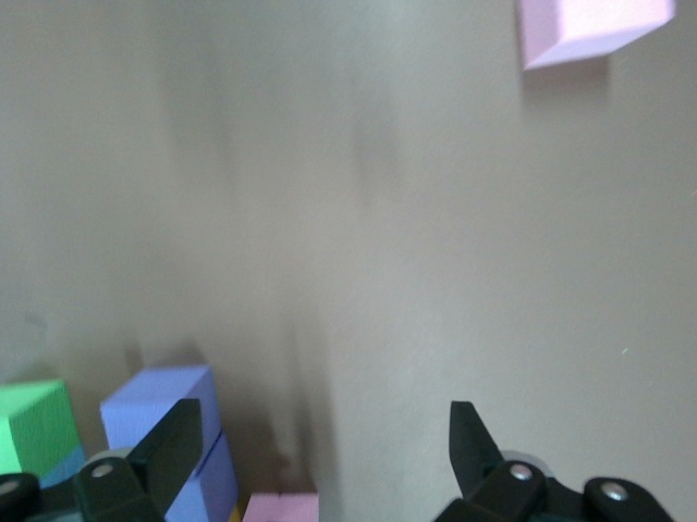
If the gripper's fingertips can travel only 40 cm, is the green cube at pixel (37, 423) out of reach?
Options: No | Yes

No

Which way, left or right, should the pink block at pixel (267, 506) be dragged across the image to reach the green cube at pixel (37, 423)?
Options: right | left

left

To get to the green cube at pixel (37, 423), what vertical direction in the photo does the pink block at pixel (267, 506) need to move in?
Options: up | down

up

